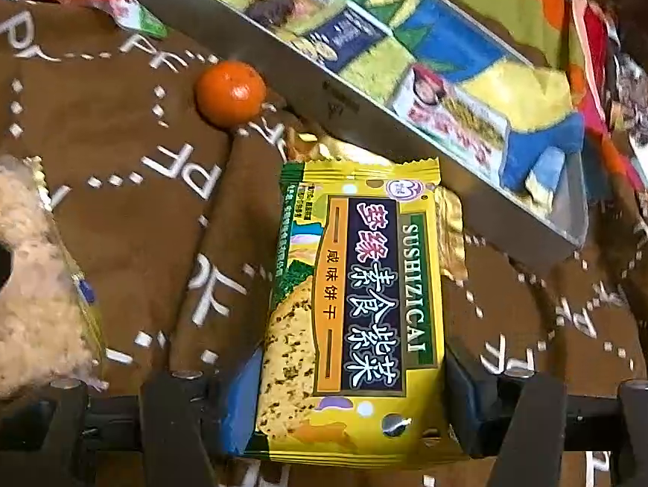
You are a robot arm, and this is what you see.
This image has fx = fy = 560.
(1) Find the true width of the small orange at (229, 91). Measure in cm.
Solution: 3.5cm.
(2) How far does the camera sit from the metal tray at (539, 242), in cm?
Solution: 31.7cm.
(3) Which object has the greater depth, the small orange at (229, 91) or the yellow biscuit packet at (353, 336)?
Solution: The small orange.
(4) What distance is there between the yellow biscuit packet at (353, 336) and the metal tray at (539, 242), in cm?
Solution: 21.1cm.
